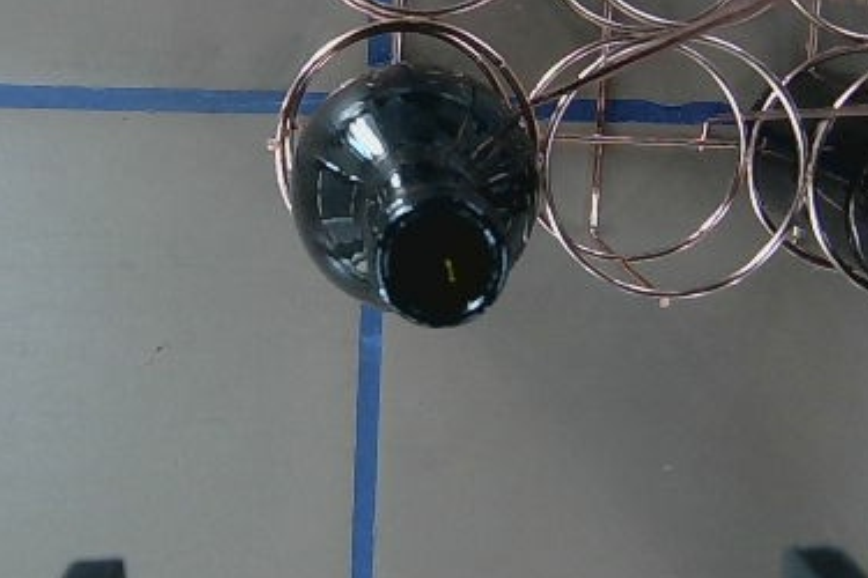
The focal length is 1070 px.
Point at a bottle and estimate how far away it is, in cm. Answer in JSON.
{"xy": [452, 232], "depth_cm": 20.4}
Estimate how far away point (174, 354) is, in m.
0.470
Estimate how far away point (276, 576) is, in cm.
48.3
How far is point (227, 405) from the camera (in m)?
0.473
